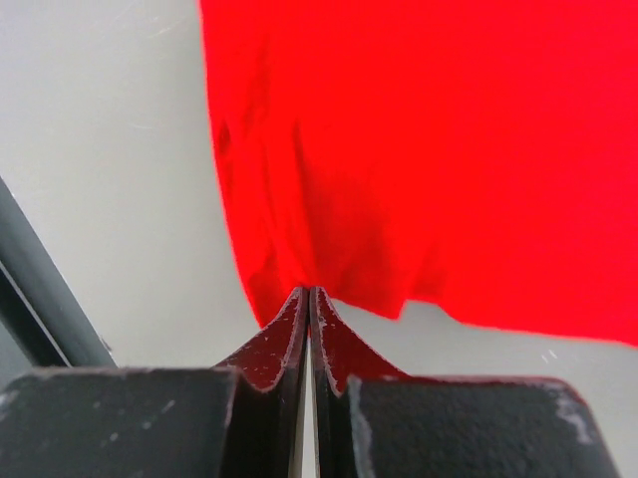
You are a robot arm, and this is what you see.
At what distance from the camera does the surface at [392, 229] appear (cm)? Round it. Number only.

19

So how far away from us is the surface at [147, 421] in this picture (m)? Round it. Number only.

0.03

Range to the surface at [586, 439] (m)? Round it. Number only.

0.03

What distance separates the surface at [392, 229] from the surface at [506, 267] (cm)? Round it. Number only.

7

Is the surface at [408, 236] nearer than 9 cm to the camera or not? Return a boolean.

False

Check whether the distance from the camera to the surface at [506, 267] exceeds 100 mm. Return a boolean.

True

